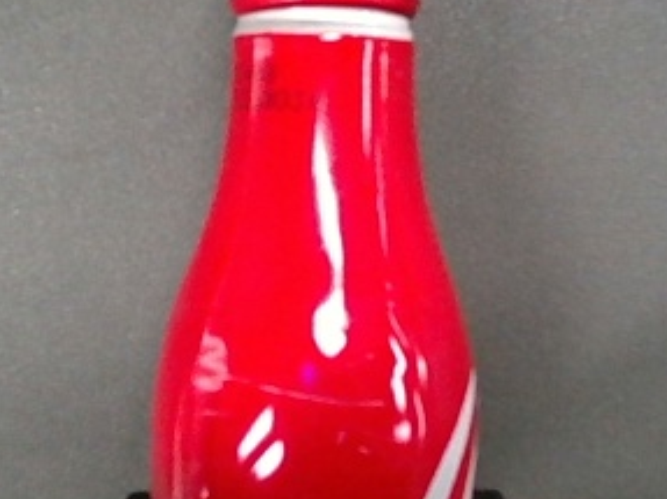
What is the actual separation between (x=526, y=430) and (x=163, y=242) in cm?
7.6

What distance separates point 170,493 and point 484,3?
0.096 metres

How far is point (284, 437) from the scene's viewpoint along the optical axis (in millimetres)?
118

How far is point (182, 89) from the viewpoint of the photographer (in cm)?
16.1

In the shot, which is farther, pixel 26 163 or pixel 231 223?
pixel 26 163

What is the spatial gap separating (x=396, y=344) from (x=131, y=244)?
0.065m

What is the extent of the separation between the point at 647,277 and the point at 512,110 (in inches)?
1.55

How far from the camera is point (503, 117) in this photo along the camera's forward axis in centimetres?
15.9

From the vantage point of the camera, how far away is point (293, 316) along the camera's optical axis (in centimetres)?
12.0

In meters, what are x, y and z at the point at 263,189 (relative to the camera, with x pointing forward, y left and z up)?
(0.123, 0.009, 0.008)

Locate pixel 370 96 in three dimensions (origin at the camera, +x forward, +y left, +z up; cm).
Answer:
(12.2, -0.5, 2.1)

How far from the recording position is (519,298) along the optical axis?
0.164m

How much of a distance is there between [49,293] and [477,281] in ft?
0.260

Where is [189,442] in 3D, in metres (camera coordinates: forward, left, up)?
(0.123, 0.020, -0.026)

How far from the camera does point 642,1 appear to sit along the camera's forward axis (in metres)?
0.154

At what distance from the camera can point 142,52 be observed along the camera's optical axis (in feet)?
0.528

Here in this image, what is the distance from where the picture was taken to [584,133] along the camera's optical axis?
158 mm

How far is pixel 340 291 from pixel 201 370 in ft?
0.072

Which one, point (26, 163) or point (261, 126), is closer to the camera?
point (261, 126)

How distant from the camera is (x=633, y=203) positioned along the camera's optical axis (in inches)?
6.29
